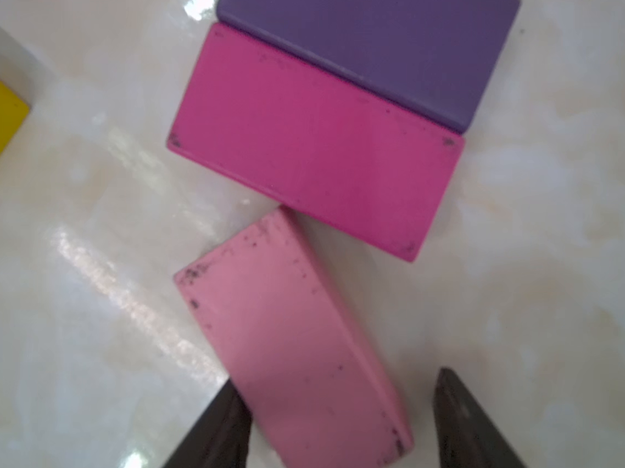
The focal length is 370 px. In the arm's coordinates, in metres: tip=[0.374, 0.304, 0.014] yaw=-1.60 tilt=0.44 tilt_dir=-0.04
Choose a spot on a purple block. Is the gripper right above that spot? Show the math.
Purple block: pixel (369, 2)
Where the gripper would land: (344, 396)
Gap right in the image ≈ 0.004 m
Gap up in the image ≈ 0.087 m
Image right, in the arm's axes = (cos(yaw), sin(yaw)) = (cos(-1.60), sin(-1.60)) = (-0.029, -1.000)
Image up, in the arm's axes = (-sin(yaw), cos(yaw)) = (1.000, -0.029)
Move = gap right · image right + gap up · image up = 0.004 · (-0.029, -1.000) + 0.087 · (1.000, -0.029) = (0.087, -0.007) m
Target = tip + move = (0.374, 0.304) + (0.087, -0.007) = (0.461, 0.297) m
Distance to move = √(0.087² + (-0.007)²) = 0.087 m
Lined up (within 0.02 m)? 0.087 ≥ 0.02, so no
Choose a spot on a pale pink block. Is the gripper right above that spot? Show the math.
Pale pink block: pixel (289, 343)
Where the gripper would land: (344, 396)
Gap right in the image ≈ -0.013 m
Gap up in the image ≈ 0.018 m
Image right, in the arm's axes = (cos(yaw), sin(yaw)) = (cos(-1.60), sin(-1.60)) = (-0.029, -1.000)
Image up, in the arm's axes = (-sin(yaw), cos(yaw)) = (1.000, -0.029)
Move = gap right · image right + gap up · image up = -0.013 · (-0.029, -1.000) + 0.018 · (1.000, -0.029) = (0.018, 0.012) m
Target = tip + move = (0.374, 0.304) + (0.018, 0.012) = (0.392, 0.316) m
Distance to move = √(0.018² + 0.012²) = 0.022 m
Lined up (within 0.02 m)? 0.022 ≥ 0.02, so no
